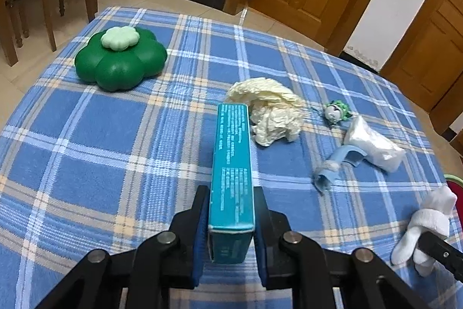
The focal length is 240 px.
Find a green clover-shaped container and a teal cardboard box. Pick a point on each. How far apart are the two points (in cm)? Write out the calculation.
Green clover-shaped container: pixel (116, 70), depth ~ 18.5 cm
Teal cardboard box: pixel (232, 213), depth ~ 9.3 cm
Gap in the image plane ~ 13.6 cm
Depth gap = 18.5 - 9.3 = 9.2 cm
Total distance = sqrt(gap in the image plane**2 + depth gap**2) = sqrt(13.6**2 + 9.2**2) = 16.4 cm
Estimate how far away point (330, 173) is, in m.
0.179
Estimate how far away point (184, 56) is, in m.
0.259
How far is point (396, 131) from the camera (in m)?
0.285
